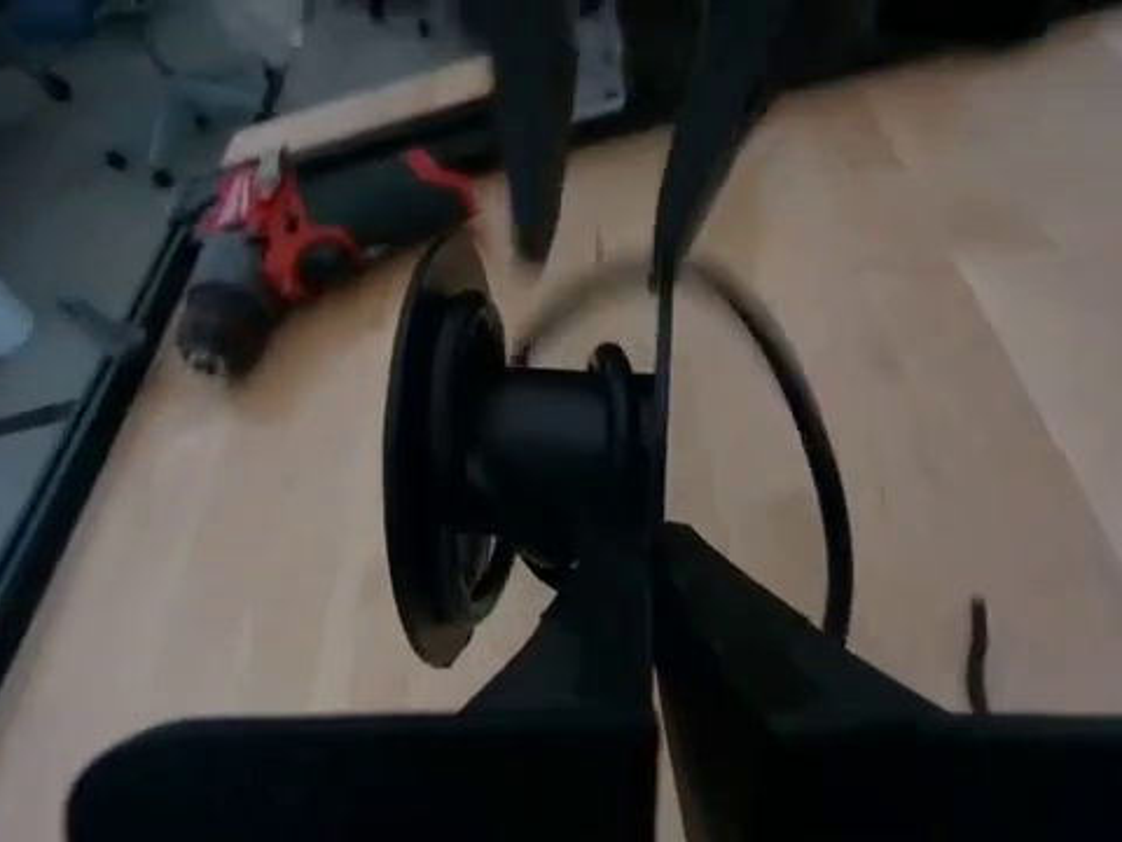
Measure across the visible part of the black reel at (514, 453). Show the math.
Physical size ≈ 3.9 cm
Endpoints: (383, 443), (646, 464)
Size in the image = √((646 - 383)² + (464 - 443)²) = 264 px
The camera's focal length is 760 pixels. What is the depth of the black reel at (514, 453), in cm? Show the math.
Depth = focal length · physical size / size in the image = 760 · 3.9 / 264 = 11.2 cm
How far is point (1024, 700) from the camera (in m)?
0.237
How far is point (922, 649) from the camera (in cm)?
25.4
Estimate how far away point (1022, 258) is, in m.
0.345
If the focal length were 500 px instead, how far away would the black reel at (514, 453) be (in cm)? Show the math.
Depth = focal length · physical size / size in the image = 500 · 3.9 / 264 = 7.4 cm
